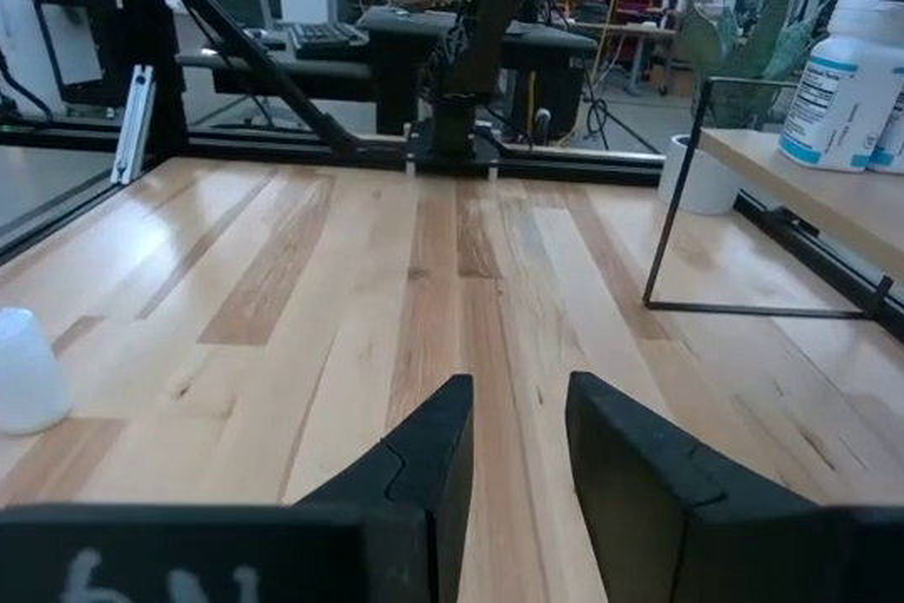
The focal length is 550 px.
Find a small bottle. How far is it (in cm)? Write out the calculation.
Position in the image: (859, 64)
Endpoints: (807, 63), (897, 99)
Size in pixels = √((897 - 807)² + (99 - 63)²) = 97 px
Real size ≈ 4.9 cm
Distance from the camera = focal length · real size / size in pixels = 550 · 4.9 / 97 = 27.8 cm
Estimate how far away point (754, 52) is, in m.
0.64
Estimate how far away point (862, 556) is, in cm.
3.5
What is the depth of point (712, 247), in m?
0.58
